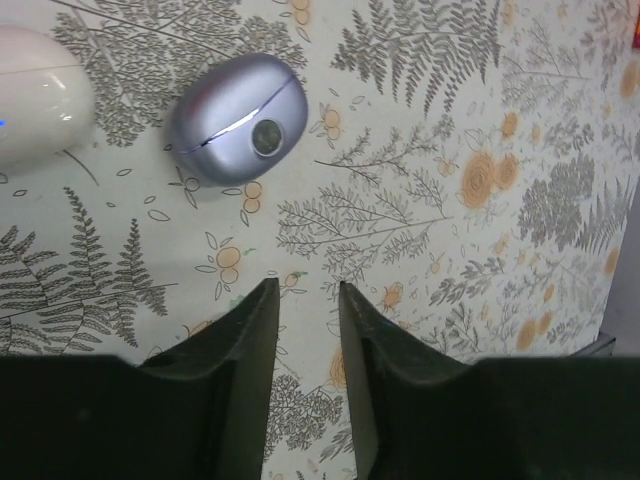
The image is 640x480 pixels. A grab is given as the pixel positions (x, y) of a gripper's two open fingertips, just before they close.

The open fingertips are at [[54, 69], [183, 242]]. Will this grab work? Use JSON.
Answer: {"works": false, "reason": "misses"}

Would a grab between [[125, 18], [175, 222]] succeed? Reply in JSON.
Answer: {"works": false, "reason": "slips"}

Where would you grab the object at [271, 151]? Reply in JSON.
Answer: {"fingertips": [[180, 51], [274, 178]]}

